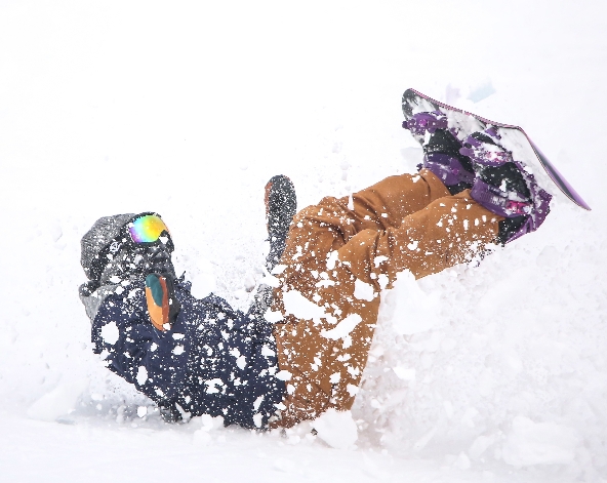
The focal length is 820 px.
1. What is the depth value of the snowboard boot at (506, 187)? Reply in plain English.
It's roughly 2.27 metres from the lens.
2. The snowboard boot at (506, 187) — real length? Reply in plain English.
I'd guess 0.32 metres.
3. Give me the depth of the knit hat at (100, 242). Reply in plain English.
It's about 2.44 metres away.
